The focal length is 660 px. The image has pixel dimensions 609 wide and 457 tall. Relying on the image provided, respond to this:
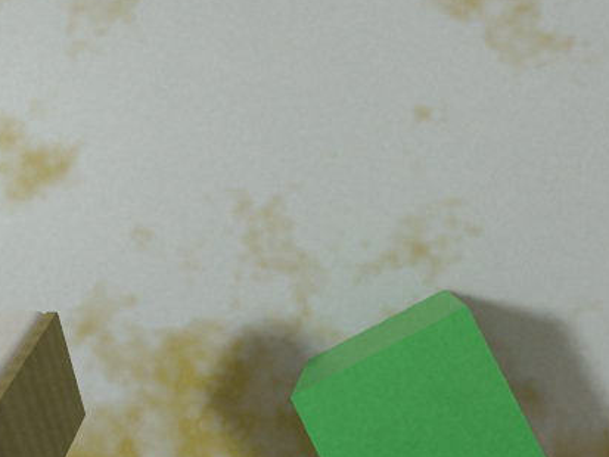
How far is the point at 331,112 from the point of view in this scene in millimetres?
118

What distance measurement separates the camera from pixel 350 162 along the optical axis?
4.65 inches

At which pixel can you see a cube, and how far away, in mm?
(420,425), 90 mm

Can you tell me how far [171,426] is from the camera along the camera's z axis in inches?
4.76

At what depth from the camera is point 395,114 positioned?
0.117m

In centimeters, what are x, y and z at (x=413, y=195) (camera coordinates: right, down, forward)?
(2.0, -0.6, 11.7)

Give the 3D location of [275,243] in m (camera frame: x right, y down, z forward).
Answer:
(-0.005, 0.003, 0.119)

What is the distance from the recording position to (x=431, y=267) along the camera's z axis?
0.382 ft

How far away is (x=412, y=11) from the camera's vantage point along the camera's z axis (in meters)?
0.117

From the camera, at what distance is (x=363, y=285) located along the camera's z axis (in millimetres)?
118

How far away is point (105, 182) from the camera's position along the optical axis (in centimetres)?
12.2

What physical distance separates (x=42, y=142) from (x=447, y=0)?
0.078 m
